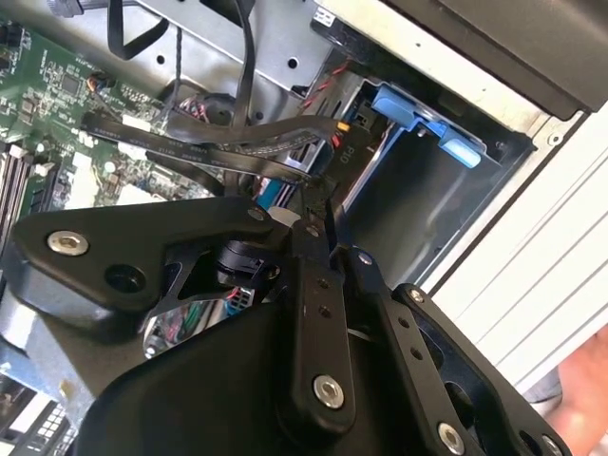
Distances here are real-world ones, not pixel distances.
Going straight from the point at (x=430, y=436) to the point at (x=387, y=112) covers 4.3in.
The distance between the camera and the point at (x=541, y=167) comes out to 5.5in.
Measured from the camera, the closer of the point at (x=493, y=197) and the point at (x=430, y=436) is the point at (x=430, y=436).
